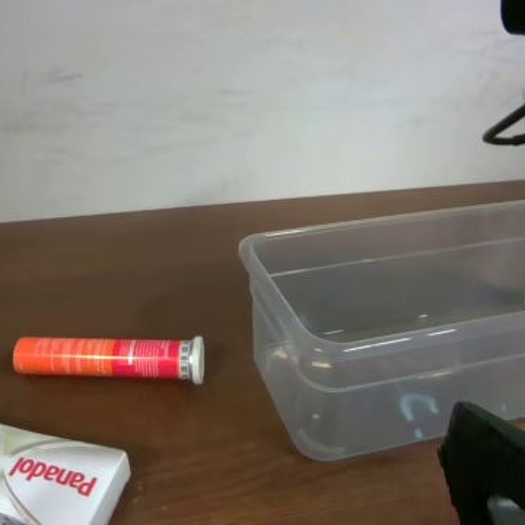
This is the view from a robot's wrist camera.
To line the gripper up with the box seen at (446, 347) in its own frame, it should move 12 cm to the right and 8 cm down.
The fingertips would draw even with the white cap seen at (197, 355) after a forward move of 20 cm.
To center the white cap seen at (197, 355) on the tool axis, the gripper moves 2 cm to the left and 13 cm down.
